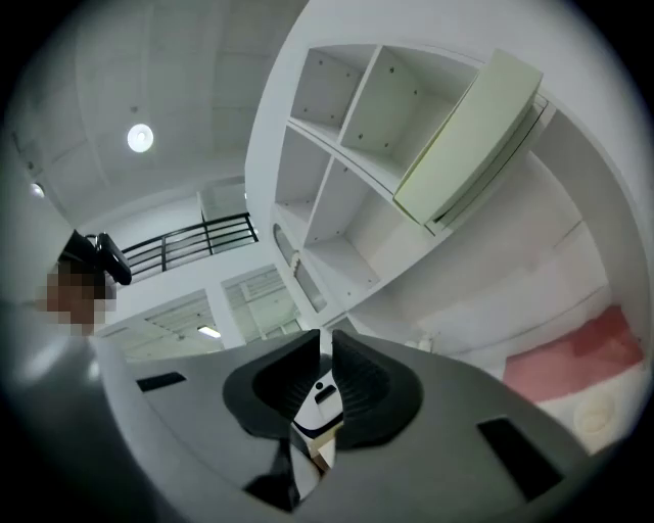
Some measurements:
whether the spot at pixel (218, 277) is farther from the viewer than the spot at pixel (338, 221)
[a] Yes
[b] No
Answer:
a
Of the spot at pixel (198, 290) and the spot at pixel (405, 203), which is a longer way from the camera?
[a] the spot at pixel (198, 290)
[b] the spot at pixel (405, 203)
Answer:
a
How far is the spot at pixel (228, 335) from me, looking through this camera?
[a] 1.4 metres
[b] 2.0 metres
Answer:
a
